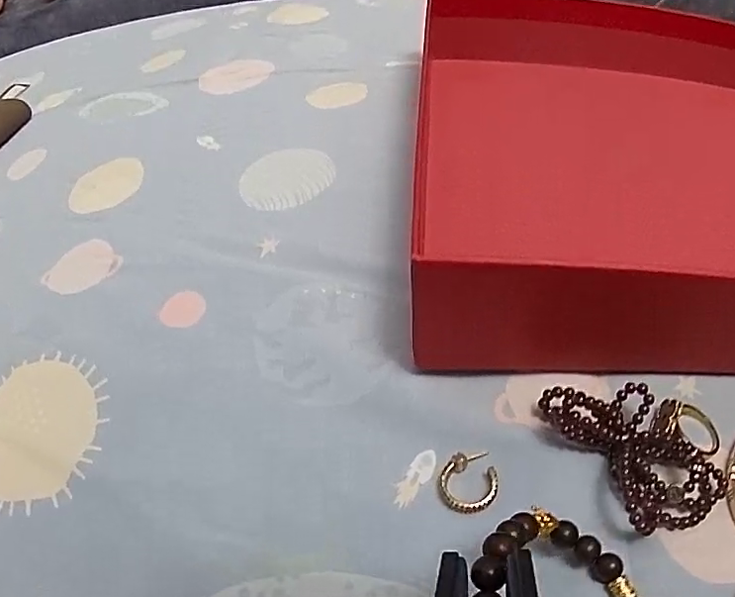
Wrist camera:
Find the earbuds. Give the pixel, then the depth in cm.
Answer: I can't find the earbuds in this picture.
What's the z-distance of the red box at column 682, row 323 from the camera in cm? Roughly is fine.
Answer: 17 centimeters
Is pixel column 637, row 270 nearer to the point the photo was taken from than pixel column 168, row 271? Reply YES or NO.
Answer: YES
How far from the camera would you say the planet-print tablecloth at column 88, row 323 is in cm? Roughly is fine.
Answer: 24 centimeters
